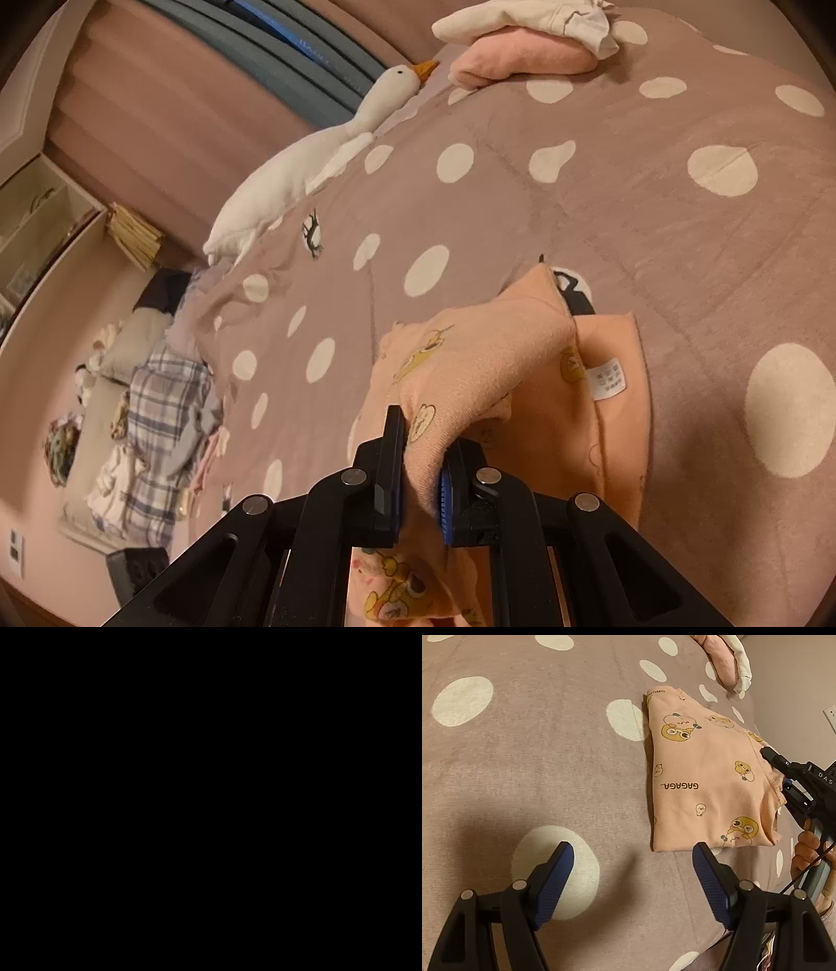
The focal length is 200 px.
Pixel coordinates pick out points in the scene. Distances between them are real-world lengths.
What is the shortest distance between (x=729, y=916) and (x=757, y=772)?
0.181 metres

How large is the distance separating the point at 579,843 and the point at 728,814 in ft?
0.477

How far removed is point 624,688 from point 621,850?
0.705 feet

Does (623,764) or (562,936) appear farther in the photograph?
(623,764)

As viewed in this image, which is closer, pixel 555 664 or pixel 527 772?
pixel 527 772

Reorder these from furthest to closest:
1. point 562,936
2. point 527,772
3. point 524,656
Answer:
point 524,656 → point 527,772 → point 562,936

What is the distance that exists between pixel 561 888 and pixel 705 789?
0.155m

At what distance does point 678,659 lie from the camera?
1.402 ft

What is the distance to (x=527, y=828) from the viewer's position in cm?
12.4

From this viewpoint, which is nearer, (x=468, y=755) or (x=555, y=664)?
(x=468, y=755)

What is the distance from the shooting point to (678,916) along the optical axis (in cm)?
16.4

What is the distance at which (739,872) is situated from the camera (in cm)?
24.7

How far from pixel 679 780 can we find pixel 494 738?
171 millimetres

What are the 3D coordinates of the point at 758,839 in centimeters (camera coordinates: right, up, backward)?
(13.7, -4.0, -18.0)

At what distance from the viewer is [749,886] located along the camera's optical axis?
7.1 centimetres

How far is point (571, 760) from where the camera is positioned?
162 mm

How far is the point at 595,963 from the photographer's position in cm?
11.0

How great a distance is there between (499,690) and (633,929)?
0.244 m

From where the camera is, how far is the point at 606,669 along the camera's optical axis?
0.791 feet

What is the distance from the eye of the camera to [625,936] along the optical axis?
5.17 inches

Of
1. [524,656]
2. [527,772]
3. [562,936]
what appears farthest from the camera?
[524,656]

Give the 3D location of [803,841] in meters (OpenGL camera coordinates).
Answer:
(0.210, -0.051, -0.170)

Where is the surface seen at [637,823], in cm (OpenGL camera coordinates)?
(0.8, -1.8, -17.7)
